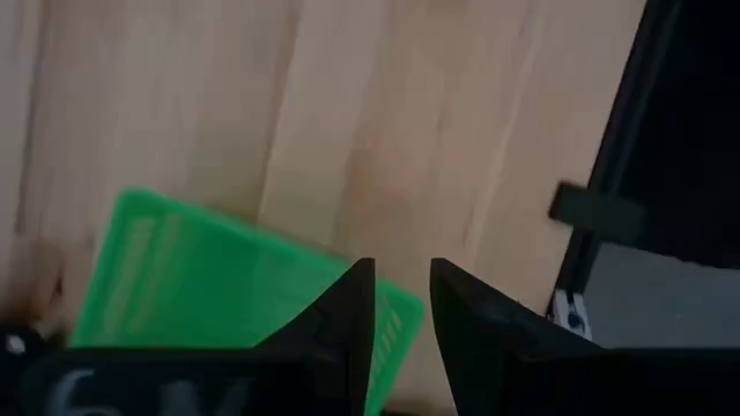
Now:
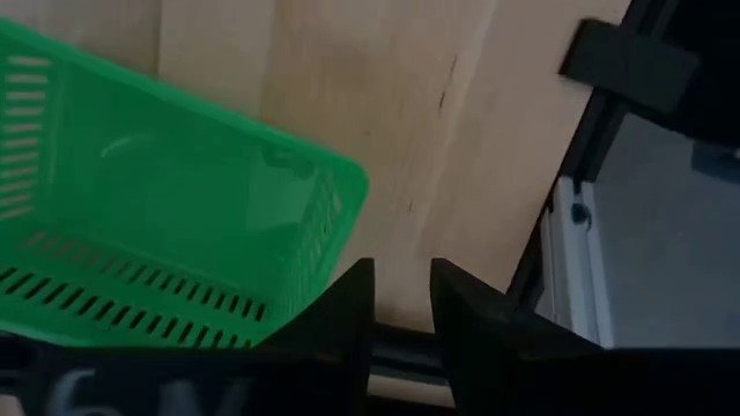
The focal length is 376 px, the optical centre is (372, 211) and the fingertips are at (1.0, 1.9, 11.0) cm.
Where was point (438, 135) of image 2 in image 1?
[463, 259]
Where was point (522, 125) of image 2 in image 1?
[524, 252]
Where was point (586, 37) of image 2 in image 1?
[565, 194]
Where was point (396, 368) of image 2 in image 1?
out of view
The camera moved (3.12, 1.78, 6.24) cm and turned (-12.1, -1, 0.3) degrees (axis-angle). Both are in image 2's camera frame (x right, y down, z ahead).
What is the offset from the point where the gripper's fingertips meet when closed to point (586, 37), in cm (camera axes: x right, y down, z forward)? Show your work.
Same point in image 1: (565, 194)
Lens distortion: small
Corrected for the turn = (565, 194) rotated by (12.1, 1, -0.3) degrees = (580, 111)
Shift in y = 111 - 37 = 74 px
Pixels from centre = 111 - 211 = -100 px
Depth = (focal length * move down - pixels from centre * move ahead) / shift = (376 * 1.78 - (-100) * 6.24) / 74 = (669.28 - (-624)) / 74 = 1293.28 / 74 = 17.5 cm
Right of the camera: about 10.2 cm
Down from the camera: about -8.2 cm
Offset = (right, down, depth) - fingertips = (10.2, -8.2, 17.5) - (1.0, 1.9, 11.0) = (9.2, -10.1, 6.5) cm
Between the fingers? no
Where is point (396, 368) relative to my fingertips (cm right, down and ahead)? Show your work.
Same point in image 1: out of view, so can't triangulate
Depth: about 23.5 cm
Right of the camera = (x - centre x) * depth / focal length = (396 - 372) * 23.5 / 376 = 1.5 cm
Down from the camera = (y - centre y) * depth / focal length = (368 - 211) * 23.5 / 376 = 9.8 cm
Offset = (right, down, depth) - fingertips = (1.5, 9.8, 23.5) - (1.0, 1.9, 11.0) = (0.5, 7.9, 12.5) cm
Between the fingers? no
